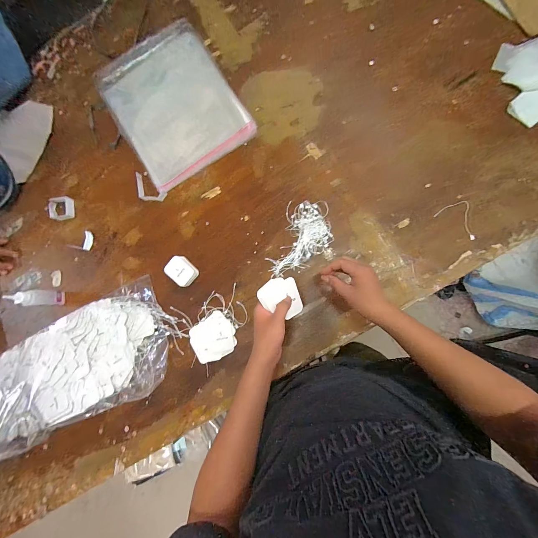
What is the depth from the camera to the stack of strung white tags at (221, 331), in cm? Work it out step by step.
Opposite edges: (236, 284), (195, 358)
Actual span across the line of sight ≈ 20.4 cm
Apparent span = √((236 - 195)² + (358 - 284)²) = 85 px
Focal length ≈ 260 px
Depth = focal length · actual span / apparent span = 260 · 20.4 / 85 = 62.4 cm
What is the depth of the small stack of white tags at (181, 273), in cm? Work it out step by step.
Opposite edges: (169, 260), (193, 282)
Actual span across the line of sight ≈ 8.1 cm
Apparent span = √((193 - 169)² + (282 - 260)²) = 33 px
Depth = focal length · actual span / apparent span = 260 · 8.1 / 33 = 63.8 cm
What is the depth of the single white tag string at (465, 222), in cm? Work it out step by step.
Opposite edges: (435, 213), (476, 238)
Actual span across the line of sight ≈ 10.6 cm
Apparent span = √((476 - 435)² + (238 - 213)²) = 48 px
Depth = focal length · actual span / apparent span = 260 · 10.6 / 48 = 57.4 cm
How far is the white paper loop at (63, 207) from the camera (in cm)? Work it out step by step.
Opposite edges: (47, 208), (75, 208)
Actual span across the line of sight ≈ 8.0 cm
Apparent span = 75 - 47 = 28 px
Depth = focal length · actual span / apparent span = 260 · 8.0 / 28 = 74.3 cm
